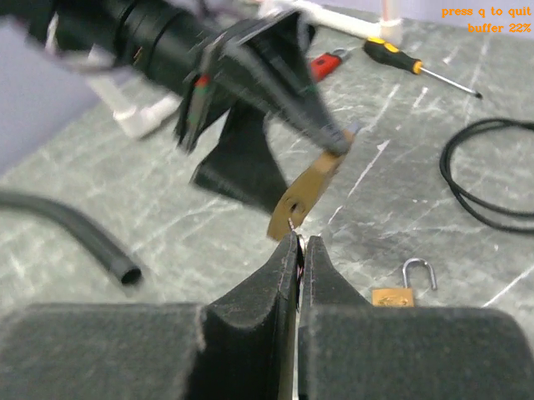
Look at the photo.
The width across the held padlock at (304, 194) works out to 1.7 centimeters.
